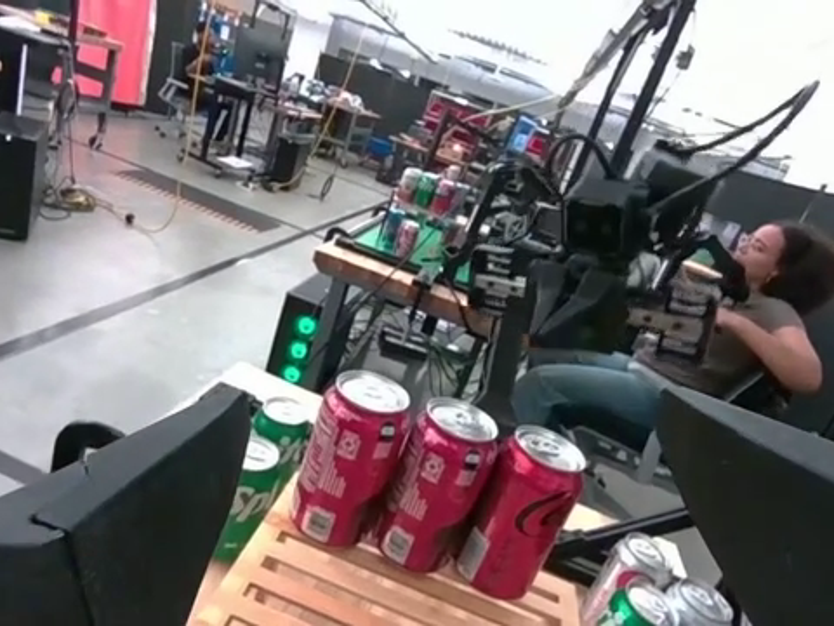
Operator: Is the red can at pixel (x=358, y=435) less than 40 centimeters from where the fingers end?
A. No B. Yes
Robot: B
